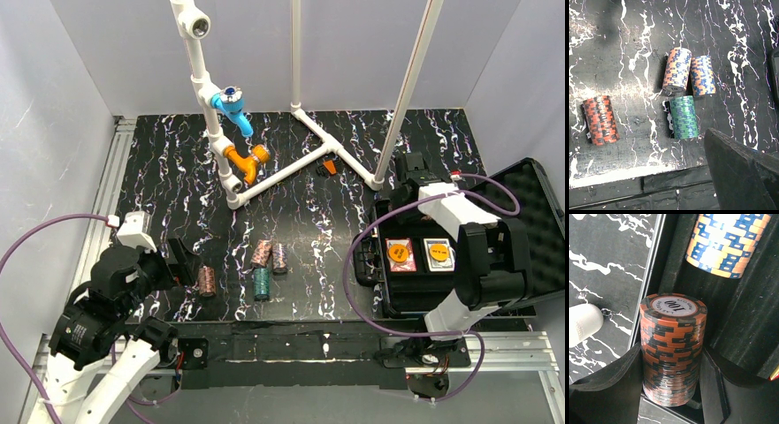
<question>I wonder if point 578,142 is further away from the camera than point 716,58.
1) No
2) Yes</question>
<answer>1</answer>
<question>I wonder if point 633,197 is further away from the camera than the case handle at 777,77.
1) Yes
2) No</question>
<answer>2</answer>
<question>I wonder if point 599,110 is further away from the camera than point 691,122.
1) No
2) Yes</question>
<answer>1</answer>
<question>I wonder if point 658,116 is further away from the camera than point 602,124.
1) No
2) Yes</question>
<answer>2</answer>
<question>Between point 578,142 and the case handle at 777,77, what's the distance?
1) 42.5 cm
2) 23.0 cm</question>
<answer>1</answer>
<question>Based on this photo, what's the distance between point 716,58 and point 602,124?
1) 26.9 cm
2) 13.7 cm
3) 104.1 cm
4) 53.0 cm</question>
<answer>1</answer>
